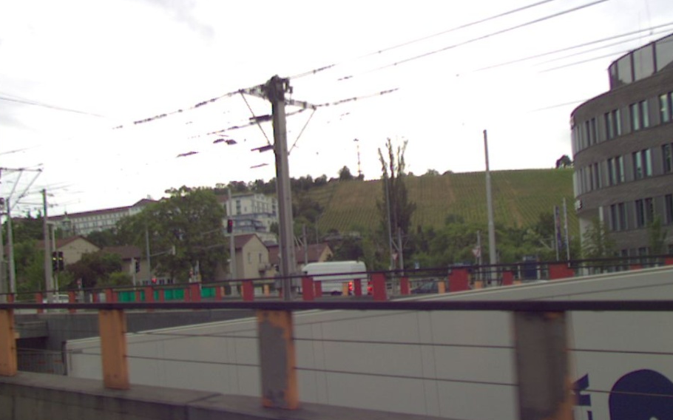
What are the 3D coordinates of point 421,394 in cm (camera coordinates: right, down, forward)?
(71, 152, 617)

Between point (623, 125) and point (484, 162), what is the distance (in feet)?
36.9

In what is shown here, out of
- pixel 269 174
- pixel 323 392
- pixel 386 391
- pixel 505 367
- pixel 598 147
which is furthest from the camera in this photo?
pixel 598 147

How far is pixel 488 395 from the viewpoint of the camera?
19.0ft

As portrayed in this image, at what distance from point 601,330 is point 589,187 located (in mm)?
61476

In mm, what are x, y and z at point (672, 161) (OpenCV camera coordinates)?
(24599, -3338, 55549)

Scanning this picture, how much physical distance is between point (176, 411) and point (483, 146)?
52821 mm

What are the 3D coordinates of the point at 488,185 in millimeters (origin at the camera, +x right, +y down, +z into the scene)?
(11788, -1759, 58280)

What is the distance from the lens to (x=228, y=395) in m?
7.62

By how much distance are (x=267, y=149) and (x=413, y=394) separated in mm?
17858

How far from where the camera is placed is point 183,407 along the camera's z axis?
8040mm

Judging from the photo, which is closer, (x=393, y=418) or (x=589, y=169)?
(x=393, y=418)

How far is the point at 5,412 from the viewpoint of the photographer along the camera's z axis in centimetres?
752

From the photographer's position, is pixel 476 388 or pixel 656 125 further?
pixel 656 125

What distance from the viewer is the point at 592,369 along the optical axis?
17.4ft

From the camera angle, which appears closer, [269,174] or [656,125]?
[269,174]

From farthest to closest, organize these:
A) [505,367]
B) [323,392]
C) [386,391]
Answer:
[323,392]
[386,391]
[505,367]

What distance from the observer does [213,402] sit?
304 inches

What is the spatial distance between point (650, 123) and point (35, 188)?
43.7 m

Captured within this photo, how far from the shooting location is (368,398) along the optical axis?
6507 mm

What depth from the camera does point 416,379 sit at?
619 centimetres

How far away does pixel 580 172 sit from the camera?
65369 millimetres

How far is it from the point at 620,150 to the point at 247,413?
57.4m
